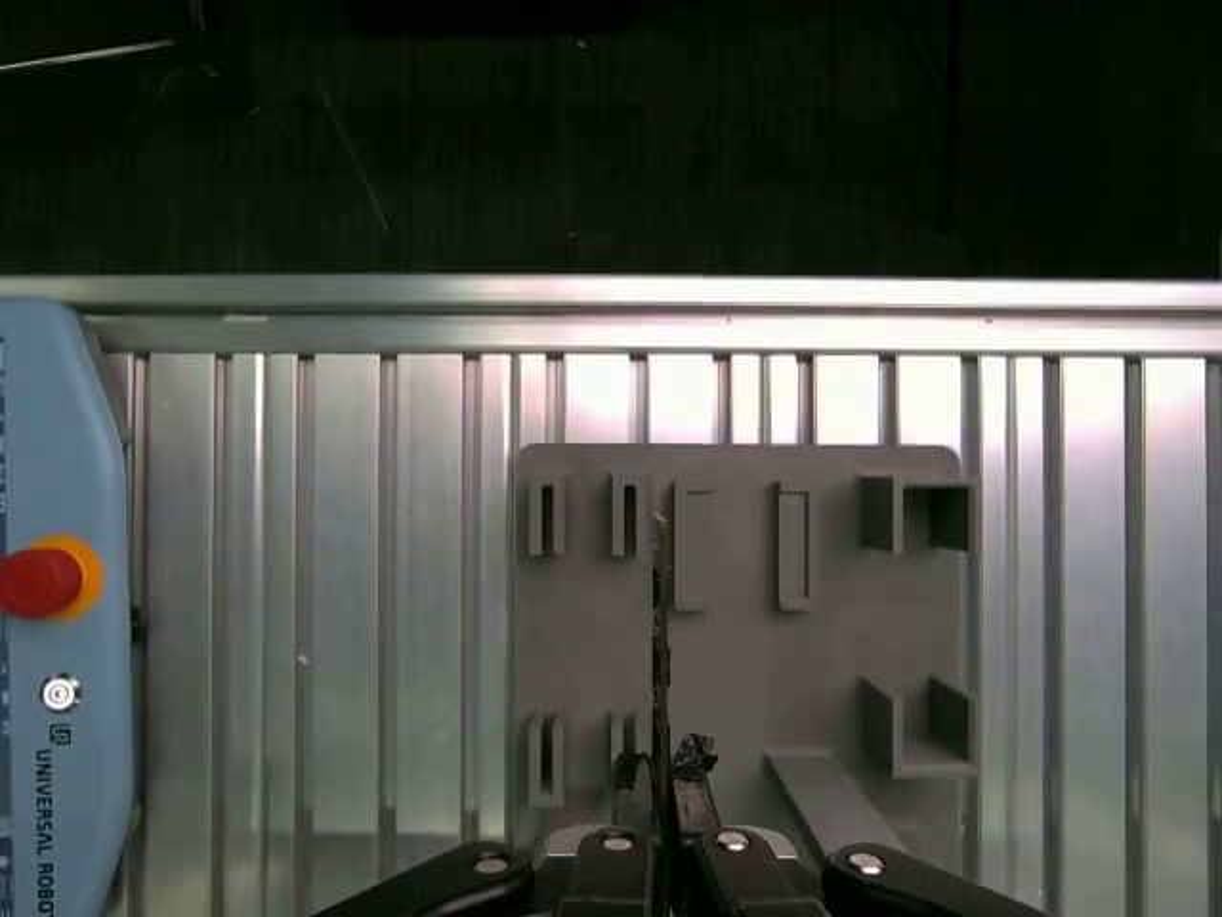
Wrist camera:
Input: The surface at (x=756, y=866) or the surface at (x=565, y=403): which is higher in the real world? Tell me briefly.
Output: The surface at (x=756, y=866) is higher.
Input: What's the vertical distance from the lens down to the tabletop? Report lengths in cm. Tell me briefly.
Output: It's 35.6cm up.
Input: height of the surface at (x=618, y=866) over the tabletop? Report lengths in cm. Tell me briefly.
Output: It's 24.7cm up.
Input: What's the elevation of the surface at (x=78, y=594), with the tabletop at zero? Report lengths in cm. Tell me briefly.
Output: Its height is 3.9cm.
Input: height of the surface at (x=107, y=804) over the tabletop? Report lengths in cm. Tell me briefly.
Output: It's 3.2cm up.
